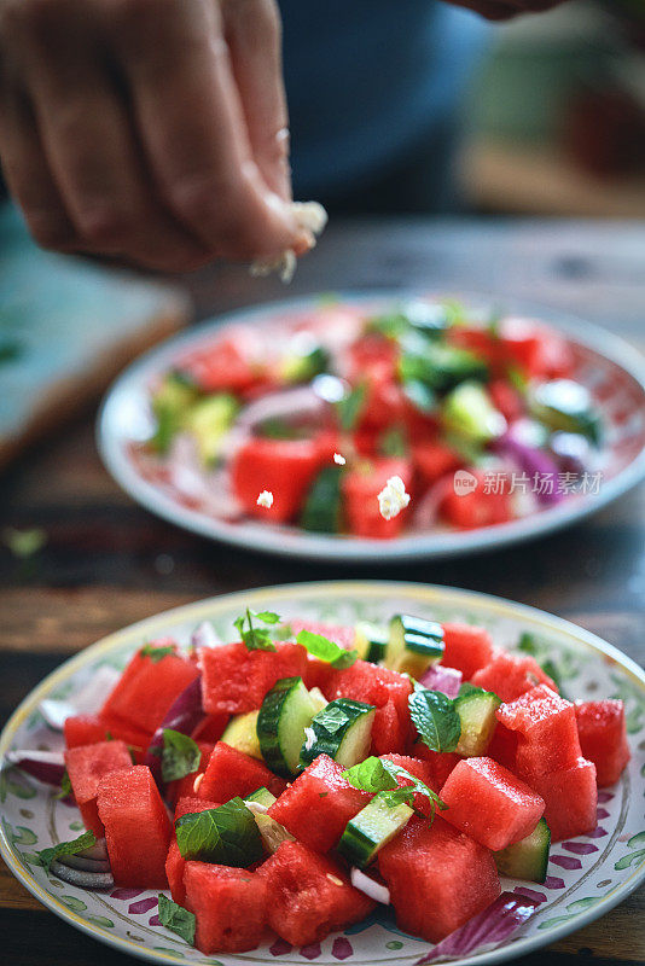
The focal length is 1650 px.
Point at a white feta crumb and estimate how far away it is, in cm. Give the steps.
Position in the image: (288, 257)
Edge pixels: (262, 275), (320, 204)
Size in the image = √((320 − 262)² + (275 − 204)²) = 92 px
True size ≈ 3.6 cm
Distance from the camera = focal length × true size / size in the image = 1650 × 3.6 / 92 = 64.6 cm
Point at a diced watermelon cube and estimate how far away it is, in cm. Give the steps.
Position in the image: (436, 878)
Edge pixels: (405, 827), (465, 921)
Size in the image = √((465 − 405)² + (921 − 827)²) = 112 px
True size ≈ 3.8 cm
Distance from the camera = focal length × true size / size in the image = 1650 × 3.8 / 112 = 56.0 cm
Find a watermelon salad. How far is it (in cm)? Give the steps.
Position in the image: (326, 779)
Edge pixels: (12, 760), (626, 755)
Size in the image = √((626 − 12)² + (760 − 755)²) = 614 px
True size ≈ 21.6 cm
Distance from the camera = focal length × true size / size in the image = 1650 × 21.6 / 614 = 58.0 cm
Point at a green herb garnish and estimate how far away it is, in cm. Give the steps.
Position in the image: (220, 834)
Edge pixels: (175, 831), (261, 838)
Size in the image = √((261 − 175)² + (838 − 831)²) = 86 px
True size ≈ 2.9 cm
Distance from the camera = focal length × true size / size in the image = 1650 × 2.9 / 86 = 55.6 cm
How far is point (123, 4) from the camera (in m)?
0.59
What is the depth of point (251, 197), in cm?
61.9
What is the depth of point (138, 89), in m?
0.60
